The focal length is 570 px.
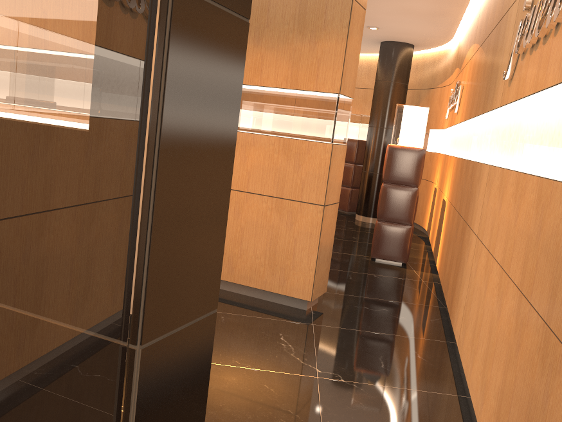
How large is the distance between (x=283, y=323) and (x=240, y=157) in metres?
1.49

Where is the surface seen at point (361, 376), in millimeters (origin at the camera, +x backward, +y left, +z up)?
(-3704, -524, -1076)

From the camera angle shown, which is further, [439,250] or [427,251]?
[427,251]

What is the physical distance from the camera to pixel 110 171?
3.94 ft

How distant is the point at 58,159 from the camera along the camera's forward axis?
3.32 ft

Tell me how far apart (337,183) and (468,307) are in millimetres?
1569

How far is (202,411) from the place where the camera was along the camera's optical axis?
1.81 meters

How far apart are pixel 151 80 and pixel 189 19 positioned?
19cm

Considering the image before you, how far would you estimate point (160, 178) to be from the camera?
138cm

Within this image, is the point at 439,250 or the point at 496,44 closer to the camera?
the point at 496,44

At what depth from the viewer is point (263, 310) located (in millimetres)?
4792

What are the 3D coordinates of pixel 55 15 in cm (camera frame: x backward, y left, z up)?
(-94, 37, 32)

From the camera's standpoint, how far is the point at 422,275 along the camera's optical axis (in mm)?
6841

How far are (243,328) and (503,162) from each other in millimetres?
2187

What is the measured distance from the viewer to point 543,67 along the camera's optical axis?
110 inches

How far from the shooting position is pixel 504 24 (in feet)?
14.3

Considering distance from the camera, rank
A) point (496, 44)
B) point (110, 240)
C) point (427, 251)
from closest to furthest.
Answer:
point (110, 240)
point (496, 44)
point (427, 251)

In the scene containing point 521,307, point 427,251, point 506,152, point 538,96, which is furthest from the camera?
point 427,251

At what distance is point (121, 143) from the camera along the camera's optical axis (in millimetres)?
1232

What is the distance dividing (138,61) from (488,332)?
2575 millimetres

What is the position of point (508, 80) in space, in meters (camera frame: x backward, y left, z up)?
(-3.66, -1.46, 0.84)

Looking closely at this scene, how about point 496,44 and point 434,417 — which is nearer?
point 434,417

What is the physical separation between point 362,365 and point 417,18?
5.92 metres
